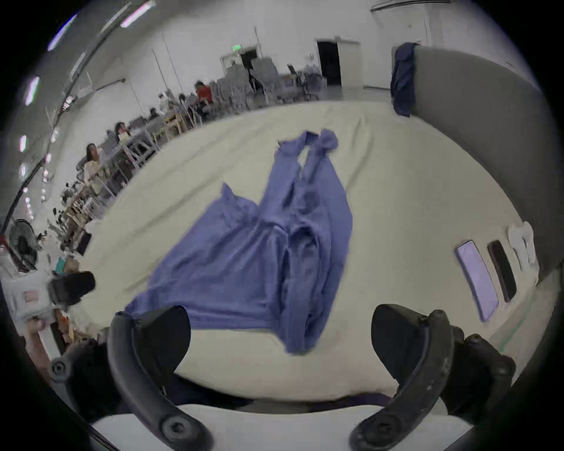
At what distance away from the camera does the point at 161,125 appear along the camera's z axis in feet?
4.891

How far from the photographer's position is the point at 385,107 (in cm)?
84.3

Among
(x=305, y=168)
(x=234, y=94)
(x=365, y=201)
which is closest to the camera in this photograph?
(x=365, y=201)

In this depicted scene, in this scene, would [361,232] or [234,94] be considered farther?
[234,94]

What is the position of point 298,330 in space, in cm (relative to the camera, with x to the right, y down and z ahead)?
(2.3, 14.6, 20.4)

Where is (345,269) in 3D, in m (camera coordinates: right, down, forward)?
(0.102, 0.071, 0.251)

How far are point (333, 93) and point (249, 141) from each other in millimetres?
5110

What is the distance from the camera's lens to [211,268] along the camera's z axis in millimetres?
291

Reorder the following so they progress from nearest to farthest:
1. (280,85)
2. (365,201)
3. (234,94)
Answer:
(365,201), (280,85), (234,94)

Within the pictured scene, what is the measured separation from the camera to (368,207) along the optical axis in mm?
318

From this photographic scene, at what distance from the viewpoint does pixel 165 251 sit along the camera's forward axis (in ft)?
1.139

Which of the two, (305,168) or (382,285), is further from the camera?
(305,168)

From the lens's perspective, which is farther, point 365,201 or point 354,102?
point 354,102

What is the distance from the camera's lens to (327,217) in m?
0.305

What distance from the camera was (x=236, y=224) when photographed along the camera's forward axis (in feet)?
1.136

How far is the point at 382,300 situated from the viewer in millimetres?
207

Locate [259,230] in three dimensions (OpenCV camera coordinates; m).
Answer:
(-0.045, 0.009, 0.323)

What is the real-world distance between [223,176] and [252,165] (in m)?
0.101

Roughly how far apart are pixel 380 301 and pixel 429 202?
0.276 m

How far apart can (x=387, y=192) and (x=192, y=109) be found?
5.495 metres

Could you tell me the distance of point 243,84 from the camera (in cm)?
271.0

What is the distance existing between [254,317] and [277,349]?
60 millimetres

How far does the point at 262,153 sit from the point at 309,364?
1.928ft
